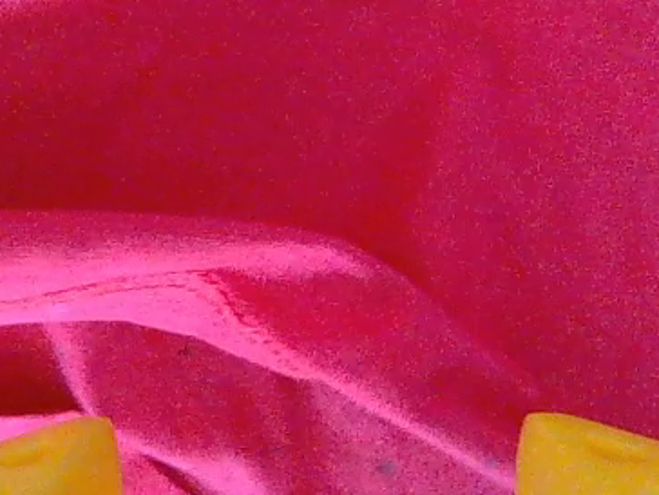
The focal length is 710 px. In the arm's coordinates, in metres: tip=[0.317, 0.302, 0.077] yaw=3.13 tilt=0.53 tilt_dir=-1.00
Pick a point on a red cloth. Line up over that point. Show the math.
Red cloth: pixel (310, 115)
Going straight down, the gripper lands at: (389, 361)
Gap right in the picture ≈ -0.020 m
Gap up in the picture ≈ 0.050 m
Picture right, in the arm's axes = (cos(yaw), sin(yaw)) = (cos(3.13), sin(3.13)) = (-1.000, 0.012)
Picture up, in the arm's axes = (-sin(yaw), cos(yaw)) = (-0.012, -1.000)
Move = gap right × picture right + gap up × picture up = -0.020 × (-1.000, 0.012) + 0.050 × (-0.012, -1.000) = (0.019, -0.050) m
Target = tip + move = (0.317, 0.302) + (0.019, -0.050) = (0.336, 0.252) m
Length of the move = √(0.019² + (-0.050)²) = 0.053 m
Lined up before the move (within 0.02 m)? 0.053 ≥ 0.02, so no
